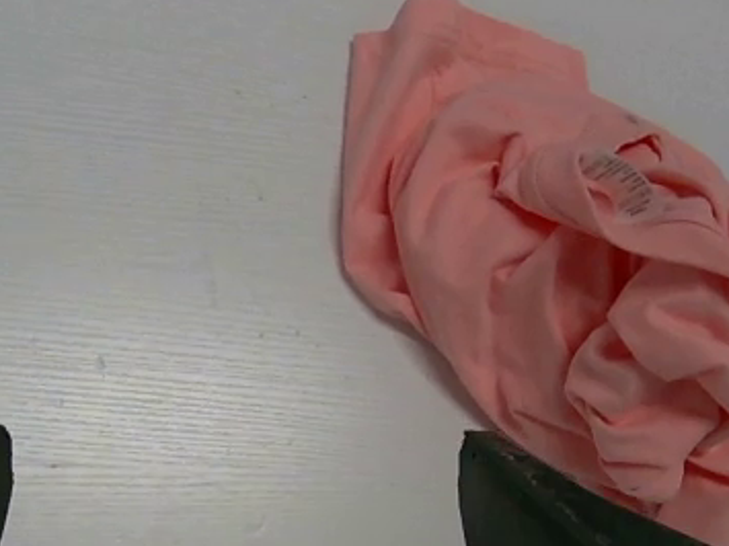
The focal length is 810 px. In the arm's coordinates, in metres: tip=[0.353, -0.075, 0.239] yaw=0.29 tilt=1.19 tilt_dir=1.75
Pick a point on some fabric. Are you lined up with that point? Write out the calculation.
Fabric: at (600, 288)
Where the gripper would land if lowered straight down: (106, 535)
Error right in the image: about 0.210 m
Error up in the image: about 0.112 m
Image right, in the arm's axes = (cos(yaw), sin(yaw)) = (cos(0.29), sin(0.29)) = (0.958, 0.286)
Image up, in the arm's axes = (-sin(yaw), cos(yaw)) = (-0.286, 0.958)
Move = error right * image right + error up * image up = 0.210 * (0.958, 0.286) + 0.112 * (-0.286, 0.958) = (0.169, 0.167) m
Goal = tip + move = (0.353, -0.075) + (0.169, 0.167) = (0.522, 0.092) m
Length of the move = sqrt(0.169^2 + 0.167^2) = 0.238 m
Lined up (within 0.02 m)? 0.238 >= 0.02, so no
